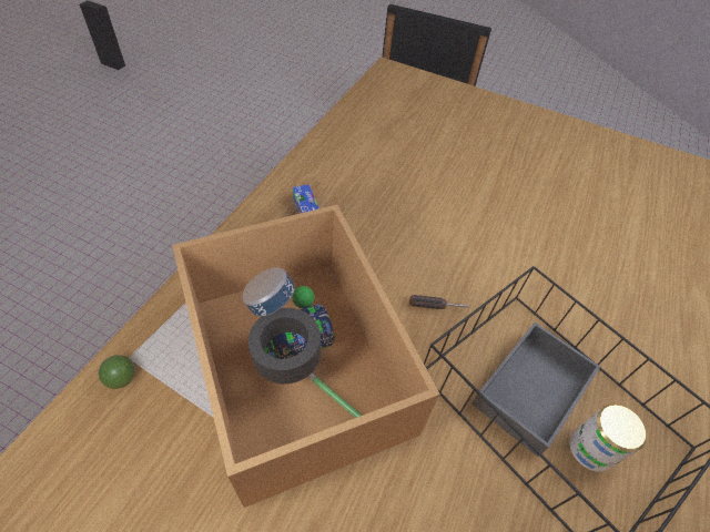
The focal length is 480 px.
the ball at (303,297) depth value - 87.1 centimetres
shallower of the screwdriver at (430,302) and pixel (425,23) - the screwdriver at (430,302)
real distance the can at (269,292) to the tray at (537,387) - 51.4 centimetres
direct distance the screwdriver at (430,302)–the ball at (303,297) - 26.0 centimetres
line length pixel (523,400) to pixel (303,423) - 39.0 centimetres
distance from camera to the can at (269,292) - 76.8 centimetres
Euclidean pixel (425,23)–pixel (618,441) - 172.7 centimetres
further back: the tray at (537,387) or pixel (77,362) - pixel (77,362)
